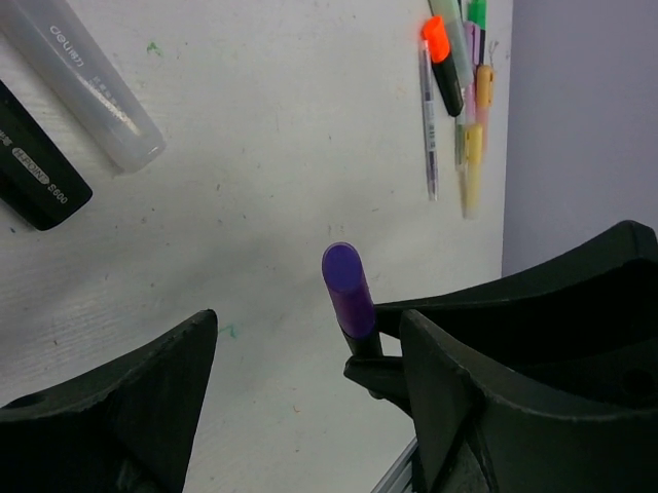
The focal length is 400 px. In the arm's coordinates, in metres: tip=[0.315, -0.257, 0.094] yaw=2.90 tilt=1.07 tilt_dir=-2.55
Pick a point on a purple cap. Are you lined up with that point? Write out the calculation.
Purple cap: pixel (349, 288)
Going straight down, the gripper lands at: (182, 283)
Error right in the picture: about 0.010 m
Error up in the picture: about 0.010 m
Picture right, in the arm's axes = (cos(yaw), sin(yaw)) = (cos(2.90), sin(2.90)) = (-0.971, 0.239)
Picture up, in the arm's axes = (-sin(yaw), cos(yaw)) = (-0.239, -0.971)
Move = error right * picture right + error up * picture up = 0.010 * (-0.971, 0.239) + 0.010 * (-0.239, -0.971) = (-0.012, -0.007) m
New position = tip + move = (0.315, -0.257) + (-0.012, -0.007) = (0.303, -0.264) m
Distance to move = sqrt((-0.012)^2 + (-0.007)^2) = 0.014 m
Lined up (within 0.02 m)? 0.014 < 0.02, so yes
